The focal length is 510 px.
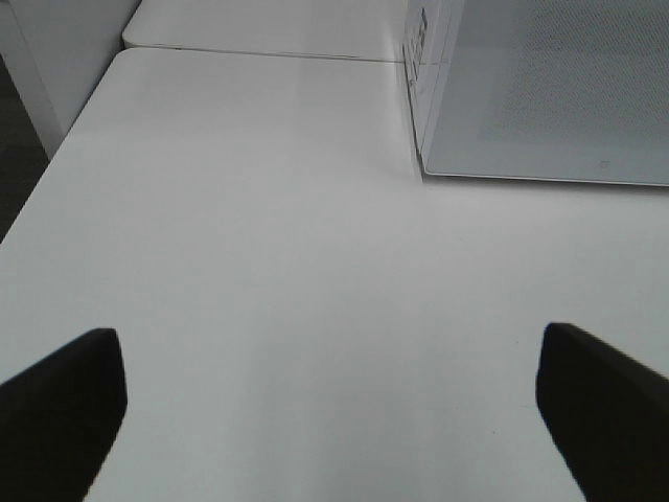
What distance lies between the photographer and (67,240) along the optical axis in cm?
48.2

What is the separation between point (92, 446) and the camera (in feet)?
0.345

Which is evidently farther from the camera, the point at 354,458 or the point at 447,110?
the point at 447,110

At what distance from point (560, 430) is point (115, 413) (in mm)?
98

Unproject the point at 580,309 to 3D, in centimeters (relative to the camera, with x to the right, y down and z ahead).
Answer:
(20.6, 6.7, 43.3)

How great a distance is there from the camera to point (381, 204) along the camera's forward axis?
52.4 cm

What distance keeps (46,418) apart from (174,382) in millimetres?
315

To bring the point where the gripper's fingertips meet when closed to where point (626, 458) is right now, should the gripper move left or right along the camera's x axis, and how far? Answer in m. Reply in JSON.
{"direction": "right", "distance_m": 0.052}

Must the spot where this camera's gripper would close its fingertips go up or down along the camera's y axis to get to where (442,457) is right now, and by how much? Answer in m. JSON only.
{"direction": "down", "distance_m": 0.124}

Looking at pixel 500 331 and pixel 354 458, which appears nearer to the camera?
pixel 354 458

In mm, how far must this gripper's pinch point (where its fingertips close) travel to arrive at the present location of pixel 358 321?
310

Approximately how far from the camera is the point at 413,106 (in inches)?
24.05

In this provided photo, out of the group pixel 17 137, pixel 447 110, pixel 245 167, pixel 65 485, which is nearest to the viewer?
pixel 65 485

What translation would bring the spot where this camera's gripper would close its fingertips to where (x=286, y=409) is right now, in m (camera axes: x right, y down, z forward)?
(-0.033, 0.099, 0.252)

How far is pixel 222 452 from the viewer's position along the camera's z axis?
1.155ft

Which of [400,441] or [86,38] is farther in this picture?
[86,38]

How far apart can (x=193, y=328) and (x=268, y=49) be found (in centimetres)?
46.5

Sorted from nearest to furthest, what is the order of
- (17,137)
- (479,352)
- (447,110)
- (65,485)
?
1. (65,485)
2. (479,352)
3. (447,110)
4. (17,137)

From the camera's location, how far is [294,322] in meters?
0.424

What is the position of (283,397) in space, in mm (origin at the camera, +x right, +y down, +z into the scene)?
(-36, 124, 379)

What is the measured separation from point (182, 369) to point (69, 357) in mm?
311

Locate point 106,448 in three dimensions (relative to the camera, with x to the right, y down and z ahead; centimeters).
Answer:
(-4.9, 4.7, 11.2)

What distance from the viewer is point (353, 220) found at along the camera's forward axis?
0.508m

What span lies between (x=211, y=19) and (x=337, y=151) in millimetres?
373

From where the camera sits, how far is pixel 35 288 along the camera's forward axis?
0.442m

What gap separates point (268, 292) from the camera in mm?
445

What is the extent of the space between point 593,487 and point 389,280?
355 millimetres
